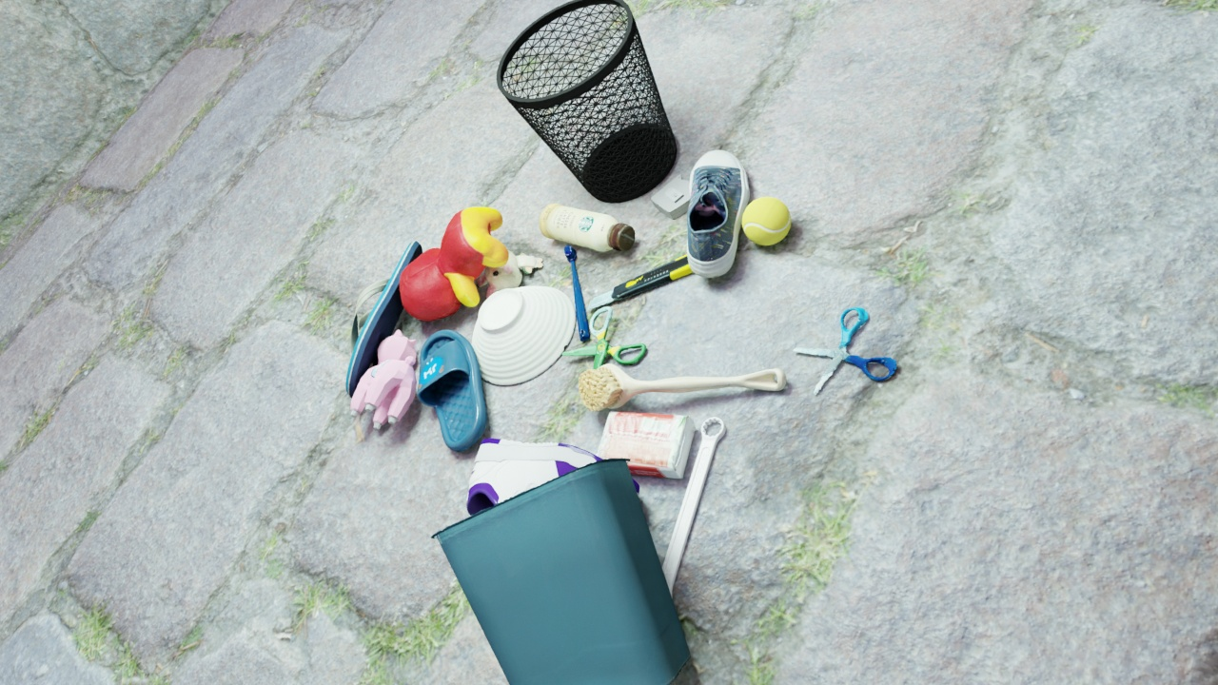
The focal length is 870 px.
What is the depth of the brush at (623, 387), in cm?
110.0
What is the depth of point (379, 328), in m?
1.373
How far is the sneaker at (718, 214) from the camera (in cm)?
121.8
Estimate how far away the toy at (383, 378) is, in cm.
132.3
